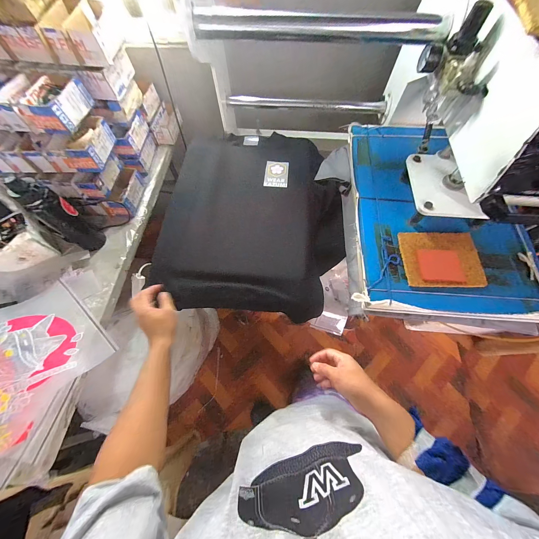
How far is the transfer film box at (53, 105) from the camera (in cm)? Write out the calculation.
Edges: (17, 104), (94, 103)
Actual size ≈ 21.8 cm
Size in the image = √((94 - 17)² + (104 - 103)²) = 77 px
Focal length ≈ 230 px
Depth = focal length · actual size / size in the image = 230 · 21.8 / 77 = 65.1 cm
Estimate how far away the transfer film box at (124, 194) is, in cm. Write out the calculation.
Edges: (136, 170), (115, 217)
Actual size ≈ 18.7 cm
Size in the image = √((136 - 115)² + (217 - 170)²) = 51 px
Depth = focal length · actual size / size in the image = 230 · 18.7 / 51 = 84.3 cm
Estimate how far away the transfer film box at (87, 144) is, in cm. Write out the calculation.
Edges: (104, 119), (77, 171)
Actual size ≈ 17.6 cm
Size in the image = √((104 - 77)² + (171 - 119)²) = 59 px
Depth = focal length · actual size / size in the image = 230 · 17.6 / 59 = 68.6 cm
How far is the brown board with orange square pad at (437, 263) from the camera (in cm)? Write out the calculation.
Edges: (401, 259), (480, 259)
Actual size ≈ 18.2 cm
Size in the image = 480 - 401 = 79 px
Depth = focal length · actual size / size in the image = 230 · 18.2 / 79 = 53.0 cm
